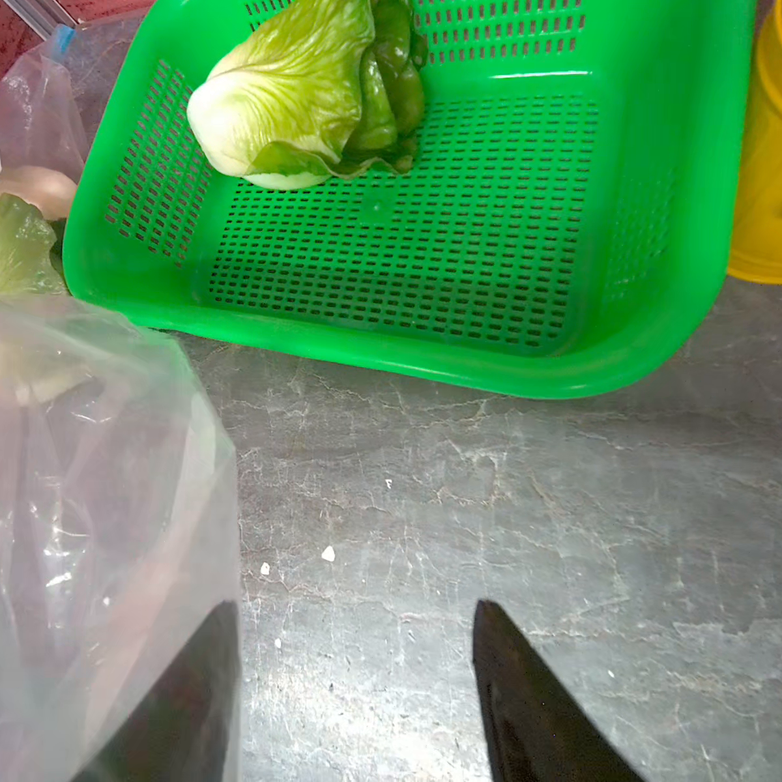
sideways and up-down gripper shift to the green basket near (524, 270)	11.0 cm to the right / 2.2 cm up
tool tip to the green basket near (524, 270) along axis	22.2 cm
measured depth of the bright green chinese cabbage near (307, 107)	26.9 cm
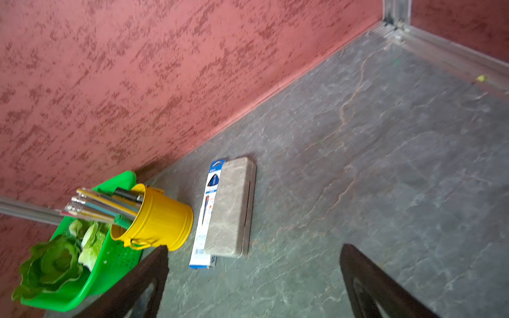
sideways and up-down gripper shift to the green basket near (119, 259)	28.0 cm to the left / 26.1 cm down
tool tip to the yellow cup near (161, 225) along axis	17.8 cm
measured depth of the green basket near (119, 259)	37.5 cm
